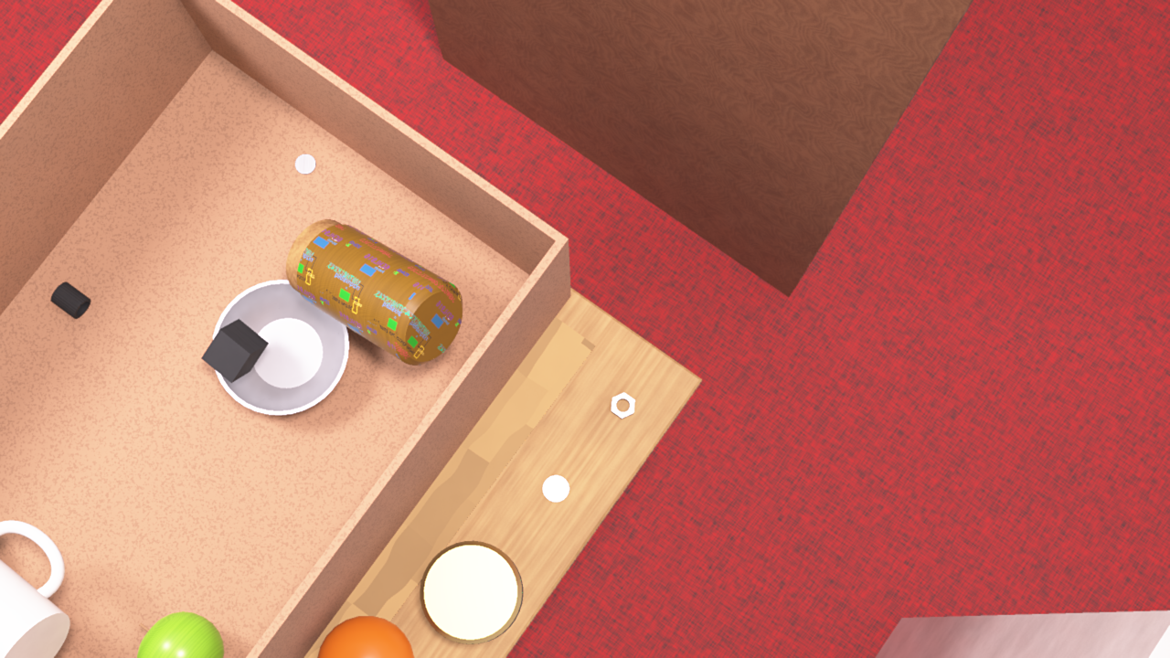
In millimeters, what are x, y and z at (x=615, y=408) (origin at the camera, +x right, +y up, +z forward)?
(26, -68, 1441)

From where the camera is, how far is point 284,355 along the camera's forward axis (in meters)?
1.453

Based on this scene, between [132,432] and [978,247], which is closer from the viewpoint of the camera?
[132,432]

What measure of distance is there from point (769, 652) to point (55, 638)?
1044mm

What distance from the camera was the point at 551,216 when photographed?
2.213 m

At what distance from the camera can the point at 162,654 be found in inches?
52.83

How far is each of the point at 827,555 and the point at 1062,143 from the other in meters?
0.634

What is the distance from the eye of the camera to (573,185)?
222.0 centimetres

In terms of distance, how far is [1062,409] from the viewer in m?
2.167

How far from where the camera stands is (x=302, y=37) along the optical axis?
2256 mm

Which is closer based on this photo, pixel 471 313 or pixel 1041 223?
pixel 471 313

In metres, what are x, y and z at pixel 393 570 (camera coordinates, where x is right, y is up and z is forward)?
(-0.163, -0.206, 1.426)

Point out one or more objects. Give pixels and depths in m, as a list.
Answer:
- coin (556,488): 1.438 m

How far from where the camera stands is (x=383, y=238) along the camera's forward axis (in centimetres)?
147.5

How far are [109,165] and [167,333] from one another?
156 mm

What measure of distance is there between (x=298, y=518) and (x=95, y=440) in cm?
18.9

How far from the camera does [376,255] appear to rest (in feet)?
4.423

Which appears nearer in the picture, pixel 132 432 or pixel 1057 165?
pixel 132 432
